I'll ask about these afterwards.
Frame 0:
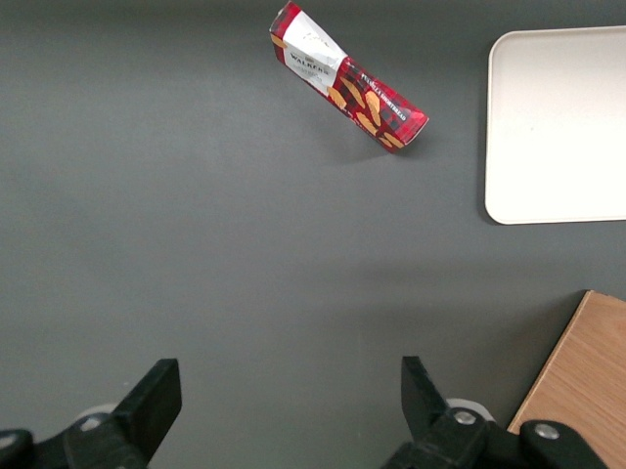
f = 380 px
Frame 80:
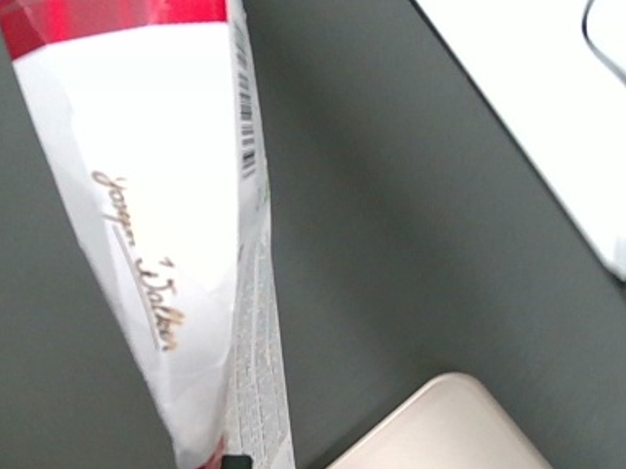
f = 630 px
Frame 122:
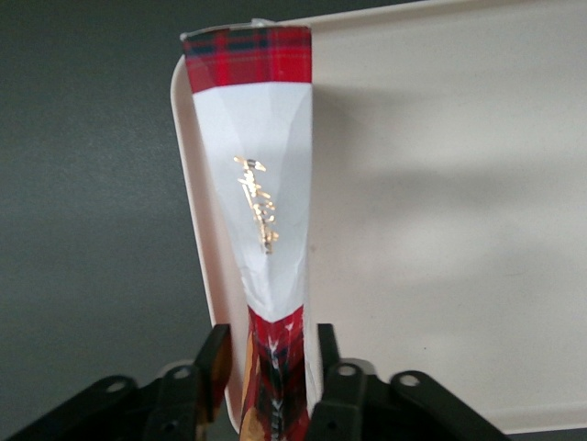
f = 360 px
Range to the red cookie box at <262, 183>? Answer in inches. About 4.3 inches.
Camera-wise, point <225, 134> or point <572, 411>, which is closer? Point <225, 134>.
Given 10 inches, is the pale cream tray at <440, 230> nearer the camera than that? Yep.
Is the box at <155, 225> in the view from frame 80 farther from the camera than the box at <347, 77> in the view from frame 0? Nope.
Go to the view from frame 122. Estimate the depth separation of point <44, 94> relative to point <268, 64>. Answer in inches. About 4.3 inches.
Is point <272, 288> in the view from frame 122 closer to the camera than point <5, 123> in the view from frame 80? Yep.
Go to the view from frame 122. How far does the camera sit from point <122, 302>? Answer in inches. About 9.3 inches.
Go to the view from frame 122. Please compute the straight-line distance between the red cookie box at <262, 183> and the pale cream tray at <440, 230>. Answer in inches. About 5.9 inches.
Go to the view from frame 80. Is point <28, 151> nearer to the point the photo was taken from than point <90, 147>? Nope.
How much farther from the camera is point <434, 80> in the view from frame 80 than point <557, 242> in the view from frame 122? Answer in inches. 13.6 inches.
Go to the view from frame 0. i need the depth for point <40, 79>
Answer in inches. About 21.3 inches.
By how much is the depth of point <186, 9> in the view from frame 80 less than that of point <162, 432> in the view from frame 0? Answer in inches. 0.9 inches.
